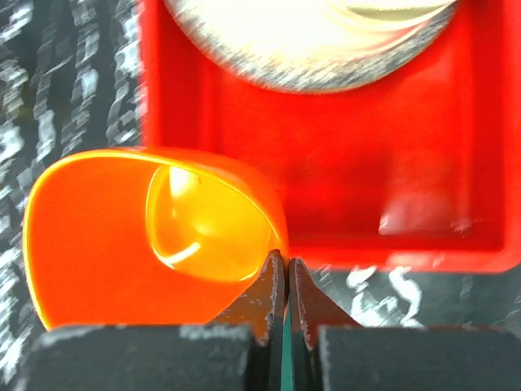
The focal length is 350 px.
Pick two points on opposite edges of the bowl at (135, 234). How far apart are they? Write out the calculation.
Real size ≈ 11.1 cm
Opposite edges: (22, 241), (285, 232)
Size in the image = √((285 - 22)² + (241 - 232)²) = 263 px
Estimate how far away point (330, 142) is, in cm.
33.8
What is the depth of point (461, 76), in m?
0.310
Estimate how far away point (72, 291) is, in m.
0.164
